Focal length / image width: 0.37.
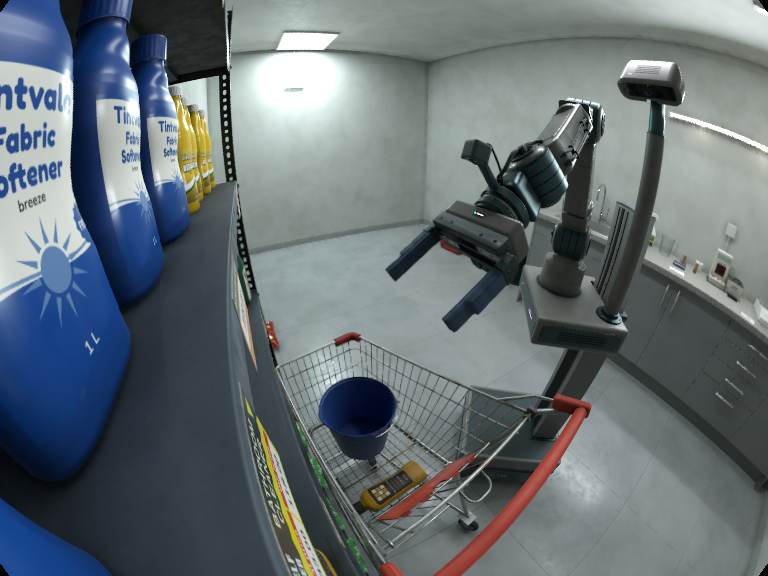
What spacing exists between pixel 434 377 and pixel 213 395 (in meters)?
1.809

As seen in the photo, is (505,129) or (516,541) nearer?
(516,541)

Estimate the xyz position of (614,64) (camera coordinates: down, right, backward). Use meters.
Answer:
(-1.923, 1.983, -1.313)

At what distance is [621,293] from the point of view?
0.585 metres

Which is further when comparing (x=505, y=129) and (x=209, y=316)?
(x=505, y=129)

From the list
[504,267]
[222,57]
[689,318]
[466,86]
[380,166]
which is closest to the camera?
[504,267]

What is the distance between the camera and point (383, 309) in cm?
246.8

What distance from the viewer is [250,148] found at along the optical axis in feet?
9.637

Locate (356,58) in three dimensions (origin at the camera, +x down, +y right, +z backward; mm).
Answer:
(-3057, -366, -2923)

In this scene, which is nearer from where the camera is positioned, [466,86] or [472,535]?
[472,535]

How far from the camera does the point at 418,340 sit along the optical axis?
210.8cm

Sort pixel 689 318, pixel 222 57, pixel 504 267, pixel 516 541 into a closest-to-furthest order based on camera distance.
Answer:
1. pixel 504 267
2. pixel 222 57
3. pixel 516 541
4. pixel 689 318

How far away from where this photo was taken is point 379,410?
893 millimetres

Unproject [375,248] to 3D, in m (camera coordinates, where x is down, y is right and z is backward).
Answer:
(-0.514, -0.111, -3.685)

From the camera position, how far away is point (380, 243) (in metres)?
3.843

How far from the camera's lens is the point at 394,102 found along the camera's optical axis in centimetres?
347.2

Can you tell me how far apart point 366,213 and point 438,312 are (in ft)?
7.423

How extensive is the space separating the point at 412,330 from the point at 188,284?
2.093 meters

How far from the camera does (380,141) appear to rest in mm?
3680

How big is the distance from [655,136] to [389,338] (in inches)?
78.38

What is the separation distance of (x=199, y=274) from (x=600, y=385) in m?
2.319

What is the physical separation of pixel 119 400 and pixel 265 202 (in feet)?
12.262

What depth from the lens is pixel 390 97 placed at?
3409mm
